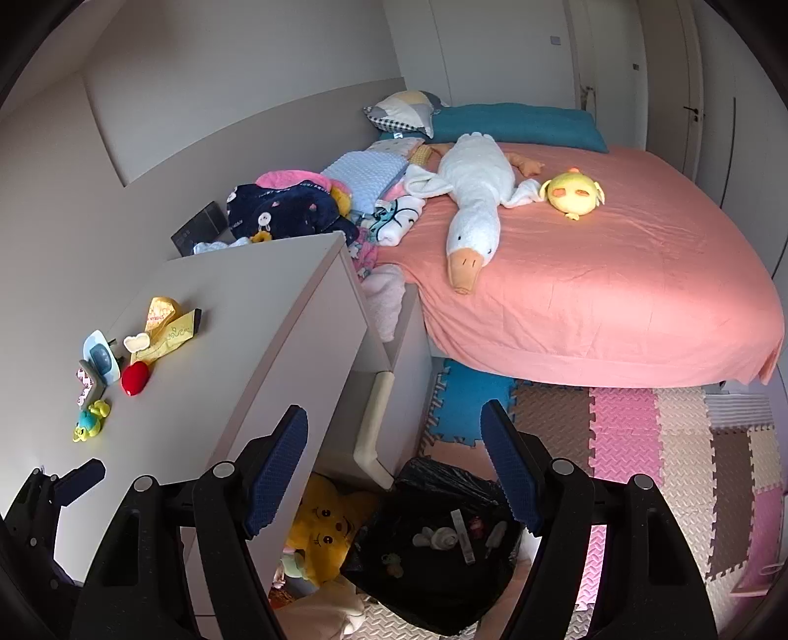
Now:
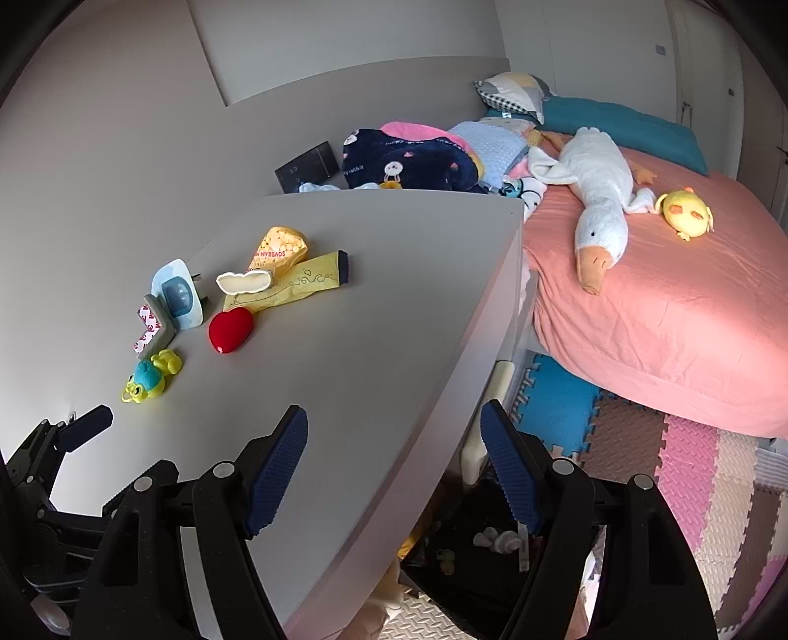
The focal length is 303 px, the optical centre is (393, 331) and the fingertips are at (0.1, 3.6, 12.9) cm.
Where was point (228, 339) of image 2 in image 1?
[133, 386]
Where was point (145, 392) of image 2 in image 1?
[87, 432]
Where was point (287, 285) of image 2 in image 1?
[164, 341]
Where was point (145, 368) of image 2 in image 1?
[85, 415]
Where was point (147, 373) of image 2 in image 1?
[87, 418]
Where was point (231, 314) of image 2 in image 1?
[133, 367]
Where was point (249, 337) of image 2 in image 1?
[147, 382]
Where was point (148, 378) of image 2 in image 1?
[88, 421]
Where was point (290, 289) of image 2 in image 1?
[166, 343]
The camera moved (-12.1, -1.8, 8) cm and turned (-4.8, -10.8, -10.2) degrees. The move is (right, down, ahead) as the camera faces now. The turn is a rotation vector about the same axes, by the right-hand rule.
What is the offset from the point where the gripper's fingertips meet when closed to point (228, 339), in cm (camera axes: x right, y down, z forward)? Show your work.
In image 1: (133, 386)
Lens distortion: too large to triangulate
Depth by eye ≈ 23.7 cm
Right of the camera ≈ -14.5 cm
Down from the camera ≈ 0.8 cm
From the fingertips = (right, down, depth) - fingertips = (-14.5, 0.8, 23.7) - (0.1, 3.6, 12.9) = (-14.6, -2.8, 10.8) cm
Between the fingers? no
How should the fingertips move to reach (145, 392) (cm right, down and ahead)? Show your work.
In image 1: (87, 432)
Lens distortion: too large to triangulate
Depth by eye ≈ 21.6 cm
Right of the camera ≈ -24.1 cm
Down from the camera ≈ 5.9 cm
From the fingertips = (right, down, depth) - fingertips = (-24.1, 5.9, 21.6) - (0.1, 3.6, 12.9) = (-24.2, 2.3, 8.7) cm
Between the fingers? no
